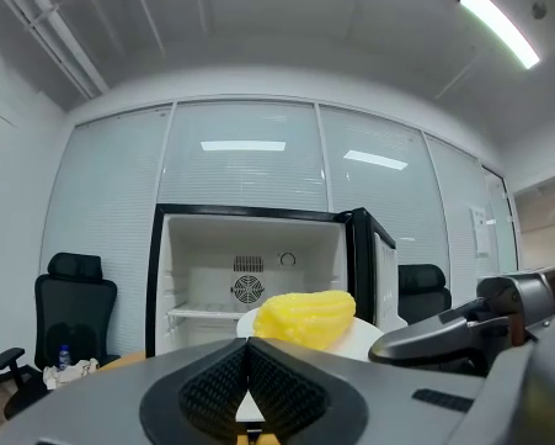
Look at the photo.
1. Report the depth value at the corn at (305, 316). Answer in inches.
6.0 in
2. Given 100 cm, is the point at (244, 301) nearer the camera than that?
yes
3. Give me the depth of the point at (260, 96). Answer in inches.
52.6 in
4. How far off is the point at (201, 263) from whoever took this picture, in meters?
0.490 m
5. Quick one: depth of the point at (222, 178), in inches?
43.2 in
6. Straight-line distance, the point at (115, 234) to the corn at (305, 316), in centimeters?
125.0 cm
